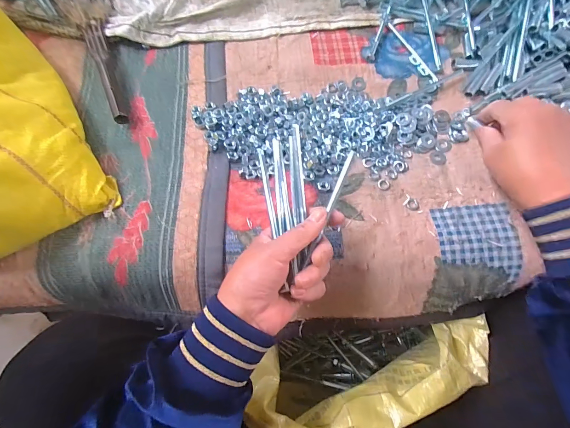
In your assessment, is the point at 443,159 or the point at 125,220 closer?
the point at 125,220

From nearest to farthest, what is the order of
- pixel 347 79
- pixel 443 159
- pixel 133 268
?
1. pixel 133 268
2. pixel 443 159
3. pixel 347 79

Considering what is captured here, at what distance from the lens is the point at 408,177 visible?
1.204 ft

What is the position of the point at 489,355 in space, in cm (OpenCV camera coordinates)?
(24.8, 17.1, 37.2)

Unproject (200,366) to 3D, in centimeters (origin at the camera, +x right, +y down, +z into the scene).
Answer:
(-6.3, 11.4, 22.9)

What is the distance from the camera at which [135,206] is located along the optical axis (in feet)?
1.11

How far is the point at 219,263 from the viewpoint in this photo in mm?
319

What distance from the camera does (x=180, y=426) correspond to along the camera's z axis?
20.9 centimetres

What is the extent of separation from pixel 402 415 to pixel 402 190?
23.3 cm

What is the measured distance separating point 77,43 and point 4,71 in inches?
4.33

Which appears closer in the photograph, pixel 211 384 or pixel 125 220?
pixel 211 384

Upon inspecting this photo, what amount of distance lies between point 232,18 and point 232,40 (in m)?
0.04

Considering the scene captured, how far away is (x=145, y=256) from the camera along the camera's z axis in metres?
0.32

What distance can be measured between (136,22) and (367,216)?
0.40 meters

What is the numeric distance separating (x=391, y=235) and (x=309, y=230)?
0.383 ft

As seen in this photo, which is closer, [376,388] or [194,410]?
[194,410]

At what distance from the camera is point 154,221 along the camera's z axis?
33.1 cm

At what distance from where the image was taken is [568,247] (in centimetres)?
27.8

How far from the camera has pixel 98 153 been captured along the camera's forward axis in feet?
1.21

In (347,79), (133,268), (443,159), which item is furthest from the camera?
(347,79)

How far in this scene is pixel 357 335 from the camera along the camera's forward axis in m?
0.49

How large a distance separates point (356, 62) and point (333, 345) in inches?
16.40

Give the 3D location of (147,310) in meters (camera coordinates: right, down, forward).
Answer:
(-0.154, 0.108, 0.345)
